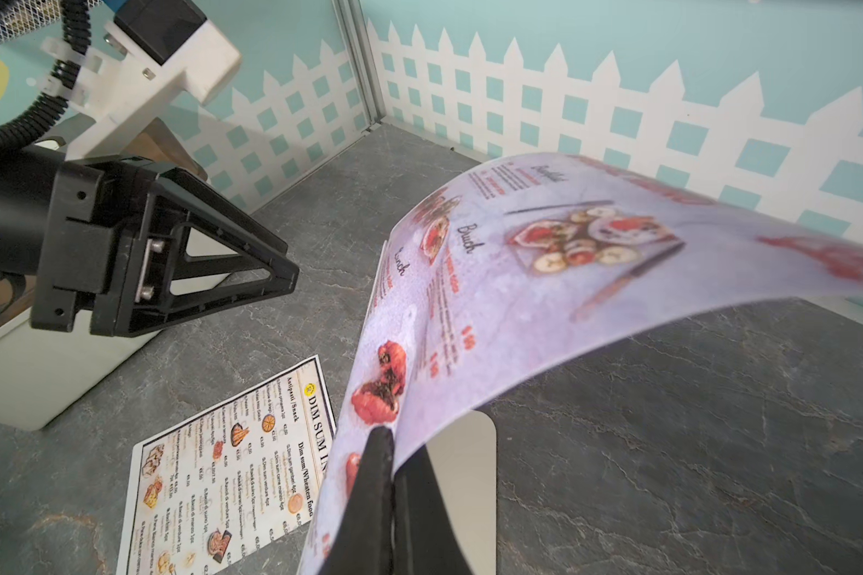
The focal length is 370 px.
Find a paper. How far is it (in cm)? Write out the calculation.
Location: (224, 481)
Endpoints: (190, 418), (256, 550)
Span in pixels = sqrt((256 - 190)^2 + (550 - 418)^2) = 148 px
True span ≈ 14.6 cm
Depth = focal length * true span / span in pixels = 370 * 14.6 / 148 = 36.5 cm
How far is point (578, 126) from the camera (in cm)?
46.1
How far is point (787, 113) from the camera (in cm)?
31.1
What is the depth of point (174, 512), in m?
0.34
